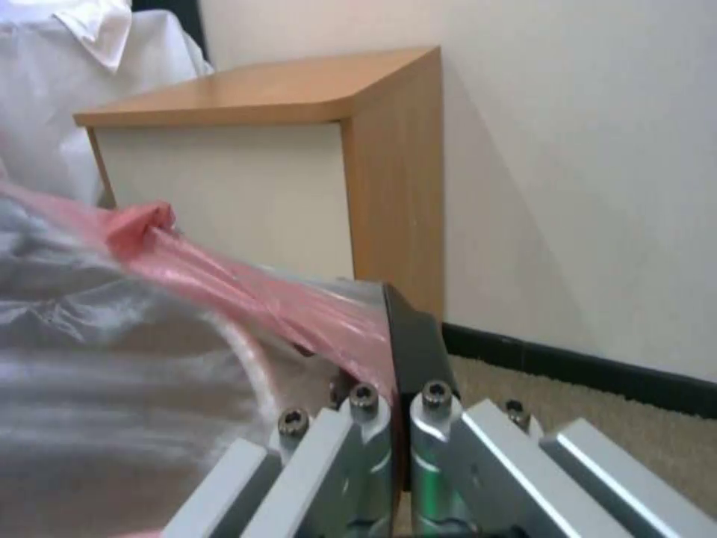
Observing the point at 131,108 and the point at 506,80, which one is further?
the point at 506,80

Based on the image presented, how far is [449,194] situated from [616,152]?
24.1 centimetres

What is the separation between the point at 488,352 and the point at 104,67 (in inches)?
29.37

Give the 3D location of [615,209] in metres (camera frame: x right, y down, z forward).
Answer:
(0.377, -0.068, 0.532)

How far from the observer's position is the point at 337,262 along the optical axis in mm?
366

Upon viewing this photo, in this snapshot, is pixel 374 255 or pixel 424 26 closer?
pixel 374 255

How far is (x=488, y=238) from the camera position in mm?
630

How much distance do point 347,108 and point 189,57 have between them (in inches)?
20.72

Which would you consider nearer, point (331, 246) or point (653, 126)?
point (331, 246)

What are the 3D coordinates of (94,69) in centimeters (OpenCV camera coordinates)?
(-39.7, -22.5, 53.7)

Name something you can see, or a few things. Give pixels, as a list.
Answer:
- red band (299, 303)

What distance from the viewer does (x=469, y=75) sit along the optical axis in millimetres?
551

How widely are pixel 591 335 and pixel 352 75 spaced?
51.8 centimetres

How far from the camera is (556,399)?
0.637 metres

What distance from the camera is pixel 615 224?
1.768 feet

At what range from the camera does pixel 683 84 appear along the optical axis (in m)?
0.452

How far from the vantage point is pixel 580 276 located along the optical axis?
1.926 ft

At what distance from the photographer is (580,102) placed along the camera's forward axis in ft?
1.654
